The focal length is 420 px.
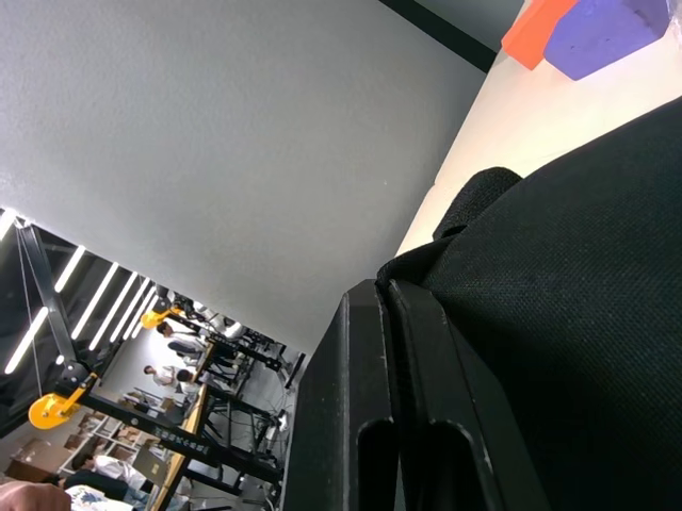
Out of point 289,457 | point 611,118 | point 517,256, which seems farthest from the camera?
point 611,118

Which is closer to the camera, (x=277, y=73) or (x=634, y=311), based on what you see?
(x=634, y=311)

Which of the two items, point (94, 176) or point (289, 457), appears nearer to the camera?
point (289, 457)

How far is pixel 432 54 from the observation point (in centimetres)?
77.4

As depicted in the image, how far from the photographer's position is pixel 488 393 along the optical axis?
65mm

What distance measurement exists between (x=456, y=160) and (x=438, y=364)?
0.617 meters

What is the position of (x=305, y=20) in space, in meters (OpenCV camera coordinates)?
(-0.060, -0.399, 0.709)

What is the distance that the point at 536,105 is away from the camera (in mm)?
478

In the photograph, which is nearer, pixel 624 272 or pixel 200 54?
pixel 624 272

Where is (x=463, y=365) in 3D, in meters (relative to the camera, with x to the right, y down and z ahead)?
(0.020, 0.018, 0.068)

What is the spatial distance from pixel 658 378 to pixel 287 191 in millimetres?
663

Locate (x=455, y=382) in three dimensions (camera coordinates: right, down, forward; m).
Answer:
(0.018, 0.020, 0.065)

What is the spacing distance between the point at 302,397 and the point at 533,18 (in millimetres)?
579

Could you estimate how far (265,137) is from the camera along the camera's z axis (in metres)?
0.691

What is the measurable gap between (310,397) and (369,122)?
0.707 meters

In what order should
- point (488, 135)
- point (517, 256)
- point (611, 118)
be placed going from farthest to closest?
point (488, 135) > point (611, 118) > point (517, 256)

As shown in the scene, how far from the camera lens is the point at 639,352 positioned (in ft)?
0.234

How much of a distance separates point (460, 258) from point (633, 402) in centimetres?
4.8

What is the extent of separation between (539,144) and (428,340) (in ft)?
1.390

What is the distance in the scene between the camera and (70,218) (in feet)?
2.161

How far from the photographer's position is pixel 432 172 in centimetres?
74.1

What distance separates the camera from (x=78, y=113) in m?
0.638

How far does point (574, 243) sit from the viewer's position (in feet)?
0.287
